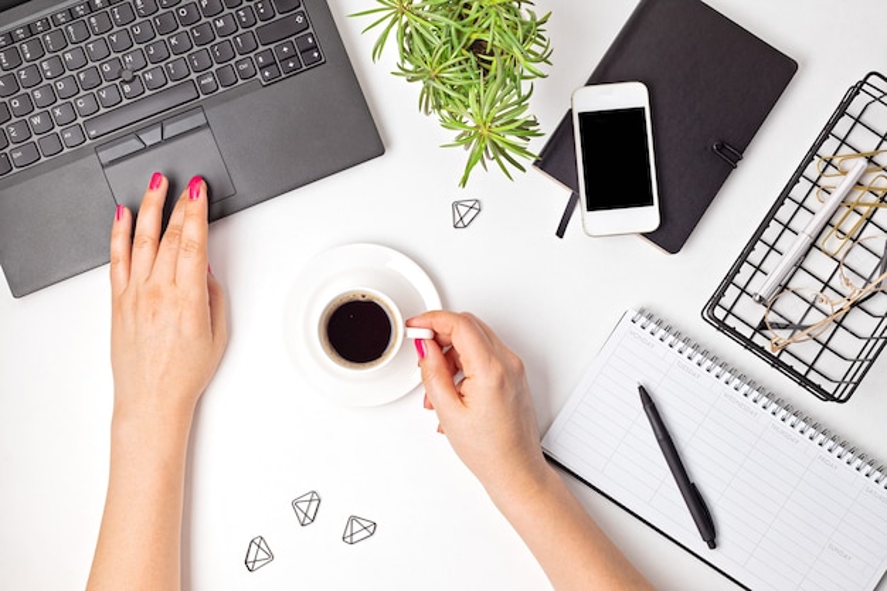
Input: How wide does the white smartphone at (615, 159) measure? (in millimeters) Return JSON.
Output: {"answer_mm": 58}
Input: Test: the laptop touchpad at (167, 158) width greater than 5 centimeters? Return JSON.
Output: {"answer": true}
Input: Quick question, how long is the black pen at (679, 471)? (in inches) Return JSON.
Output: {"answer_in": 5.5}
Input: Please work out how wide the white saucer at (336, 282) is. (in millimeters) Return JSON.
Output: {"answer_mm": 124}
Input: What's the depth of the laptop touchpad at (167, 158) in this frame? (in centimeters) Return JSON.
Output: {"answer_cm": 92.6}
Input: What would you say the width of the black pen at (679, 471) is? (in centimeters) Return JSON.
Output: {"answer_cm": 1.1}
